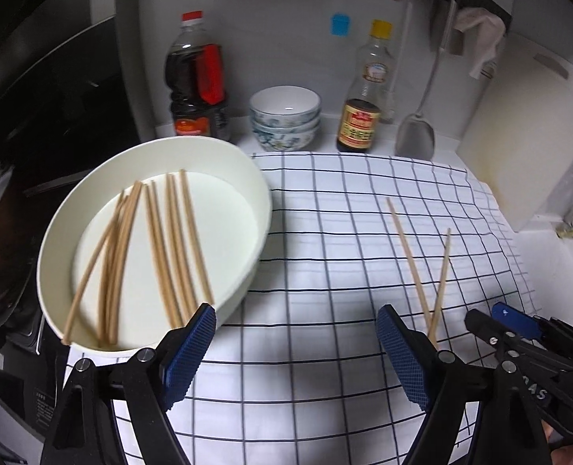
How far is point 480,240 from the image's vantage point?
313mm

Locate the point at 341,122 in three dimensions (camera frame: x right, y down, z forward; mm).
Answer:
(96, -199, 395)

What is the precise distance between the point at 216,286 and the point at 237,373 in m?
0.09

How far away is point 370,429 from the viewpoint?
161 mm

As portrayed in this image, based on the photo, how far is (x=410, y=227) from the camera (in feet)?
1.06

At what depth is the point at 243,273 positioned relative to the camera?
0.18m

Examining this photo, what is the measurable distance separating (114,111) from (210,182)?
243mm

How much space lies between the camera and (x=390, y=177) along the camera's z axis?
378mm

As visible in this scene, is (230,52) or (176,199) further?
(230,52)

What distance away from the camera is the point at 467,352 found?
20.5 centimetres

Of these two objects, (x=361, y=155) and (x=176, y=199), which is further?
(x=361, y=155)

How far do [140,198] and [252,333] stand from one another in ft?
0.79

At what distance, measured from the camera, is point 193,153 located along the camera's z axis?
1.029 feet

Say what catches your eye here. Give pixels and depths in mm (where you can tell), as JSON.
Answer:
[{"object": "dark soy sauce bottle", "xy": [196, 85], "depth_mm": 300}, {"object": "hanging spatula", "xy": [415, 132], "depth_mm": 382}, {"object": "cutting board", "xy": [532, 125]}, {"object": "white oval dish", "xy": [253, 183], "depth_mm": 271}, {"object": "stove", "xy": [4, 199]}, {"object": "yellow-capped sauce bottle", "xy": [365, 105], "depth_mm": 346}]

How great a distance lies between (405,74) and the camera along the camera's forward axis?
36.3 cm

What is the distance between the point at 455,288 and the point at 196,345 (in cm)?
31.9

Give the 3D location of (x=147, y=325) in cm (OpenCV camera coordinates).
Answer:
(-13.7, 8.8, 19.5)
